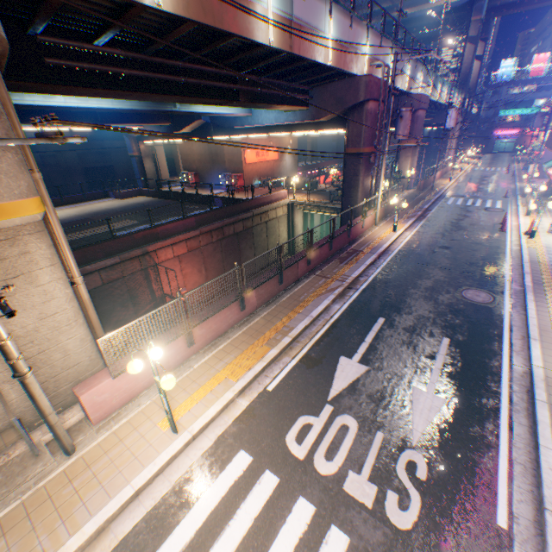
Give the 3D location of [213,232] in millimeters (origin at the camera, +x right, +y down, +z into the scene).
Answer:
(-4949, -3447, 21844)

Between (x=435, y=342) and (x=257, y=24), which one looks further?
(x=257, y=24)

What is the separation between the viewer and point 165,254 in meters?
18.9

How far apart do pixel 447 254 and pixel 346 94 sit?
1206cm

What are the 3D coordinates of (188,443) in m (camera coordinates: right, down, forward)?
(-1.99, 3.82, 6.28)

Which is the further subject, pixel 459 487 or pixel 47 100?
pixel 47 100

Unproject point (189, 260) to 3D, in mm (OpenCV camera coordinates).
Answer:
(-6492, -1130, 20672)

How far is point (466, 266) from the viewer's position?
13875mm

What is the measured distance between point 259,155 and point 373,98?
64.0ft

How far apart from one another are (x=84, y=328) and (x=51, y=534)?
4.20 m

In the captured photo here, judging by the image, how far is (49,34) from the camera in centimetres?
845

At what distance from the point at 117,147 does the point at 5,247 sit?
47.8m

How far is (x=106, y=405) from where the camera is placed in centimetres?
673

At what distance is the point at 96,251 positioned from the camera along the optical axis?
15578 mm

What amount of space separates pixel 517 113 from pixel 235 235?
8500 cm

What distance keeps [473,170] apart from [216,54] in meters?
49.2

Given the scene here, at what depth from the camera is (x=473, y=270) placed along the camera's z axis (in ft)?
44.3

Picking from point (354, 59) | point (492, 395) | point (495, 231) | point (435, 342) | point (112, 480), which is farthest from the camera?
point (495, 231)

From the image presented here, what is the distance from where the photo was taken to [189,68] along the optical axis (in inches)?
467

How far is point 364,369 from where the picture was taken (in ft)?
26.7

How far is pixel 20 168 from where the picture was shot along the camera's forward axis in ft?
18.5

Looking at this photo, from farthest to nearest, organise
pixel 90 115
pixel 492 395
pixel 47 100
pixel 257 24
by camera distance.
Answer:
pixel 90 115 > pixel 47 100 > pixel 257 24 > pixel 492 395

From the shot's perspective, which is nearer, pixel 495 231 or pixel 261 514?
pixel 261 514
